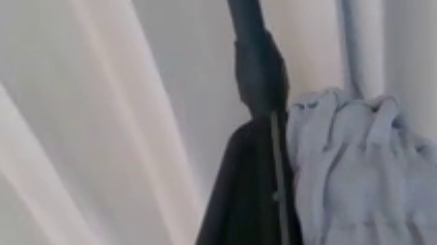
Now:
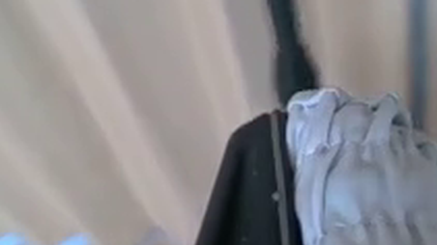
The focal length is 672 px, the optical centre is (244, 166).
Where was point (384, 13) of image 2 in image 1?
[312, 21]
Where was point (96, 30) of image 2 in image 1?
[6, 85]
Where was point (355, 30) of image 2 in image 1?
[284, 44]
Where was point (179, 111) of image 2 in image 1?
[106, 164]
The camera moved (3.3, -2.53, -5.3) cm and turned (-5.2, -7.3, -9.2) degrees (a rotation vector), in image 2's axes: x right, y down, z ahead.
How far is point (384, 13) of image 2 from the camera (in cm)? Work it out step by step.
Same point in image 1: (312, 21)
Lens distortion: small
Without the rotation = (312, 21) rotated by (5.2, 7.3, 9.2) degrees = (431, -28)
Shift in x = 431 - 384 = 47 px
Pixels from centre = 431 - 244 = 187 px
Depth = (focal length * move right - pixels from centre * move ahead) / shift = (672 * 3.3 - 187 * (-5.3)) / 47 = (2217.6 - (-991.1)) / 47 = 3208.7 / 47 = 68.3 cm
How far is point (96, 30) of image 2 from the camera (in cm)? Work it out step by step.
Same point in image 1: (6, 85)
Lens distortion: small
Without the rotation = (6, 85) rotated by (5.2, 7.3, 9.2) degrees = (115, -3)
Shift in y = -3 - 30 = -33 px
Pixels from centre = -3 - 166 = -169 px
Depth = (focal length * move down - pixels from centre * move ahead) / shift = (672 * (-2.53) - (-169) * (-5.3)) / (-33) = (-1700.16 - 895.7) / (-33) = -2595.86 / (-33) = 78.7 cm
